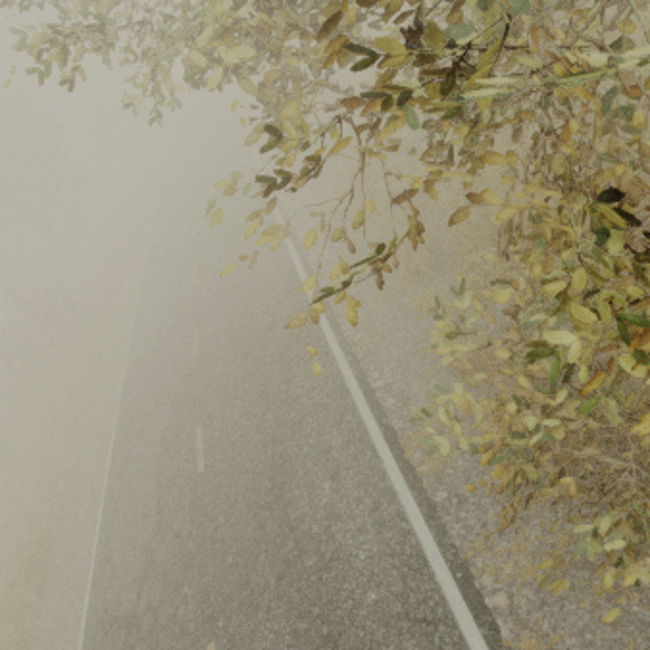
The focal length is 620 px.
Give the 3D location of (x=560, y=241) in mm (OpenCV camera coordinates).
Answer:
(1238, -428, 3737)

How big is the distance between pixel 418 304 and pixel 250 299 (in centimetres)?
630

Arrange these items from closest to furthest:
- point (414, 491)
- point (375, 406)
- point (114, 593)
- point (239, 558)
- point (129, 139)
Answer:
point (414, 491), point (239, 558), point (375, 406), point (114, 593), point (129, 139)

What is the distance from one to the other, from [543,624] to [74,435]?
17416 millimetres

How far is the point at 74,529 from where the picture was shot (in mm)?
14931

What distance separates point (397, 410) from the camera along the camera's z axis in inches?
400

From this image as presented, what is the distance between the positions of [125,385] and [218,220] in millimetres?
16602

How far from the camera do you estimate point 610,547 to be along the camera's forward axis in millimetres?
4607

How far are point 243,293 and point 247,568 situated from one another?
31.1 feet

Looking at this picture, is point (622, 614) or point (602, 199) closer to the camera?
point (602, 199)

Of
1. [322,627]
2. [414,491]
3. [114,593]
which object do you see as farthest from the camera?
[114,593]

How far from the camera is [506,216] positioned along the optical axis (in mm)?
3515

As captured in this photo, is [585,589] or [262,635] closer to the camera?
[585,589]

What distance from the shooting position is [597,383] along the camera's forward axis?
3.14 m

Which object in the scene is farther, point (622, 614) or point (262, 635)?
point (262, 635)

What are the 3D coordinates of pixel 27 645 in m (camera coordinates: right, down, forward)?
(-6.79, 7.35, 12.45)

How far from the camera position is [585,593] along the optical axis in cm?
645

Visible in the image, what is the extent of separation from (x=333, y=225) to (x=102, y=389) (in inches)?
410

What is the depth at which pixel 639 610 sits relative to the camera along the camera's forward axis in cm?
607

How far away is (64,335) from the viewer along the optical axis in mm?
30890

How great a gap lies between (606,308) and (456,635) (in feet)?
17.5
